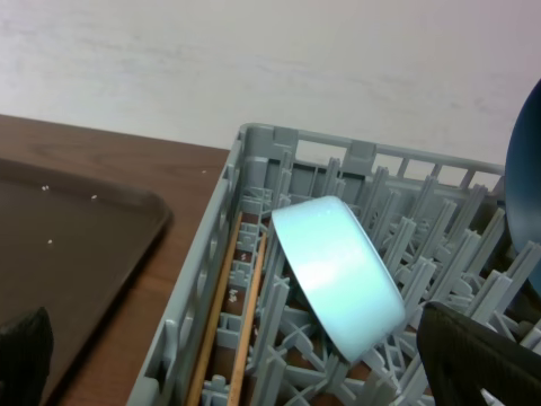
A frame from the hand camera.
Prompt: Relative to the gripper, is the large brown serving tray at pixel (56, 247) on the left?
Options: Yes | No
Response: Yes

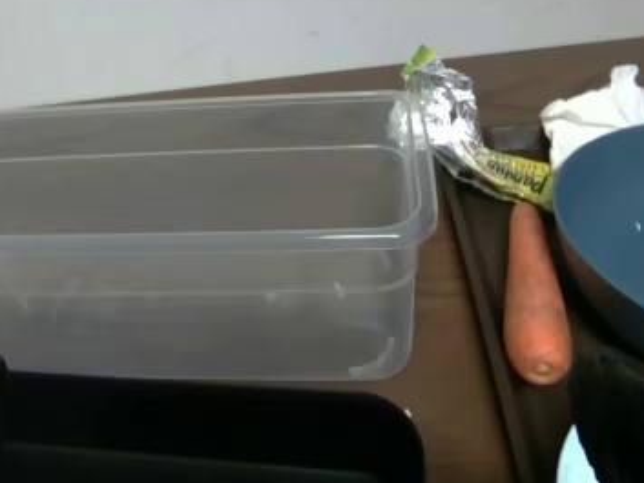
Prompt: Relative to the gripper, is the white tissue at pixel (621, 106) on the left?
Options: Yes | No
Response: No

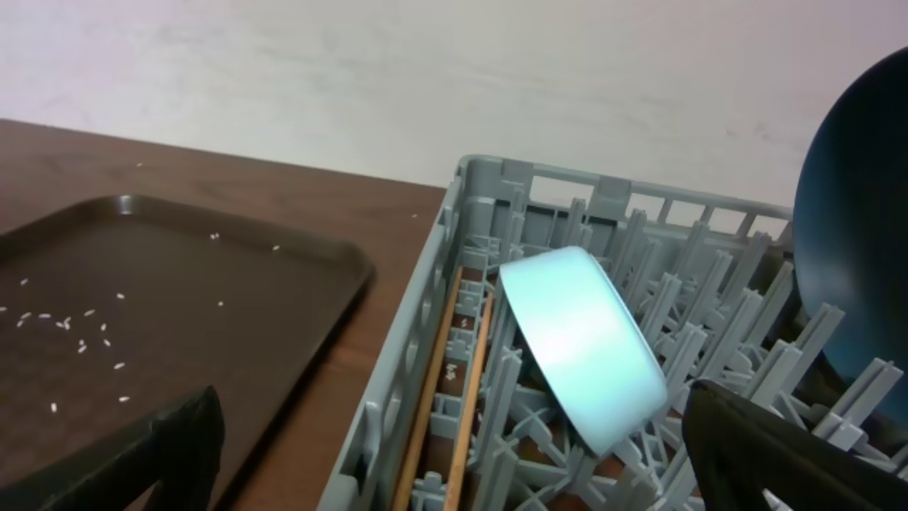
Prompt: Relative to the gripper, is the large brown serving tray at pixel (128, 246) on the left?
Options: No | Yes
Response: Yes

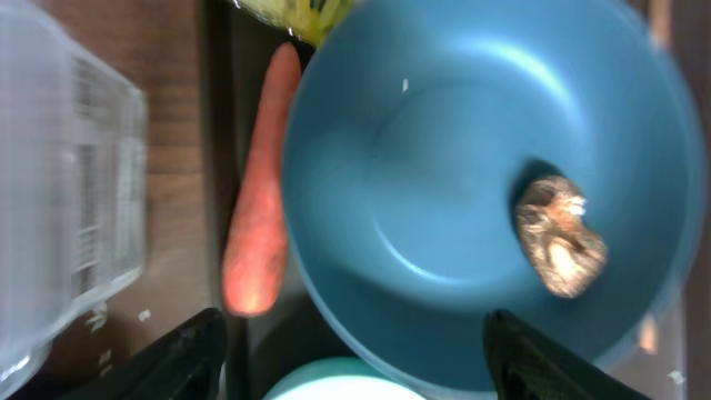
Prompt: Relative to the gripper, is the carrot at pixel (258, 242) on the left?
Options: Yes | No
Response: Yes

